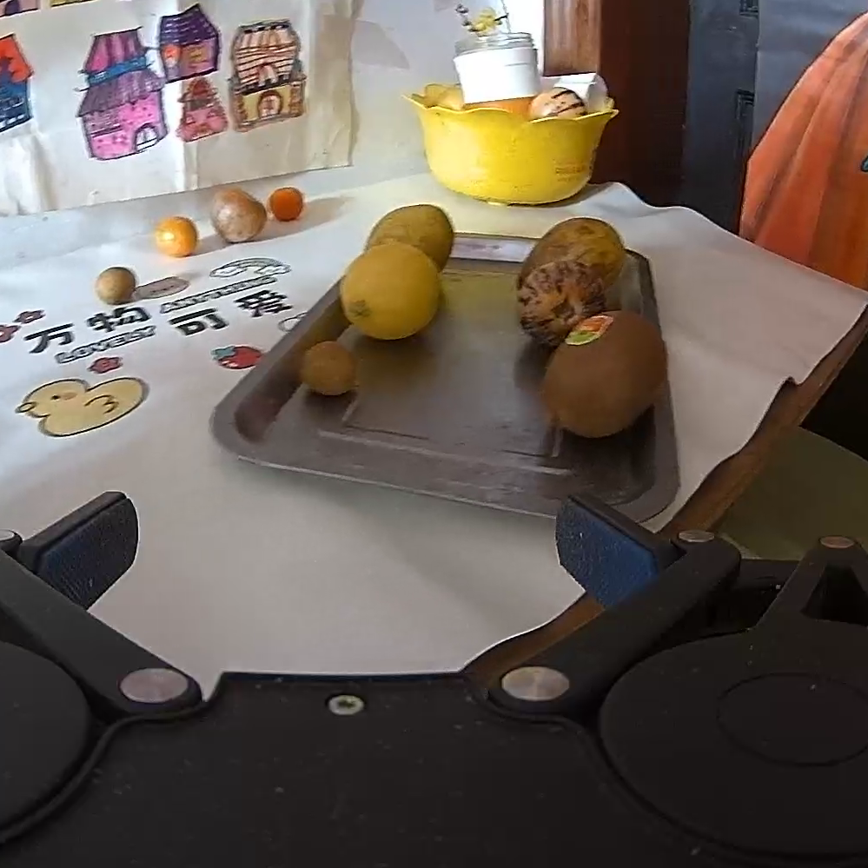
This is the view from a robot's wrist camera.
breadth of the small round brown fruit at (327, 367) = 2.8cm
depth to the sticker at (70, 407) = 32.7cm
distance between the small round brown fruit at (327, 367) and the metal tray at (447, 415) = 6.4cm
